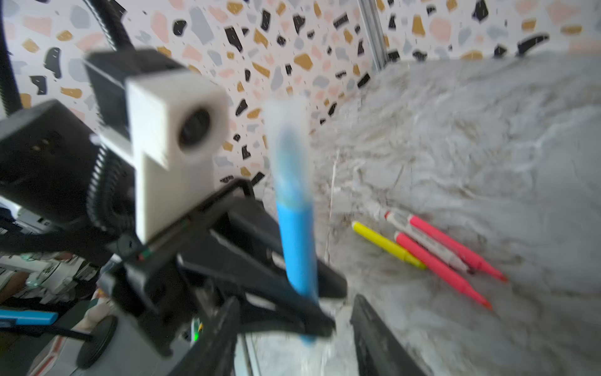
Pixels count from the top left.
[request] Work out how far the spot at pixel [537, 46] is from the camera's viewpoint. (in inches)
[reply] 16.5 in
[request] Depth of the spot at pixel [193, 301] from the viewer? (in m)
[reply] 0.120 m
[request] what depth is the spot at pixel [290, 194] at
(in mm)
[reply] 76 mm
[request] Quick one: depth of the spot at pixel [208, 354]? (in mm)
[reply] 64 mm
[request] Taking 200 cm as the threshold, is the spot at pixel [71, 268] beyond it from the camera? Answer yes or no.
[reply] no
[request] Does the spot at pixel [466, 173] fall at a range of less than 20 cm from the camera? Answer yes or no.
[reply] no
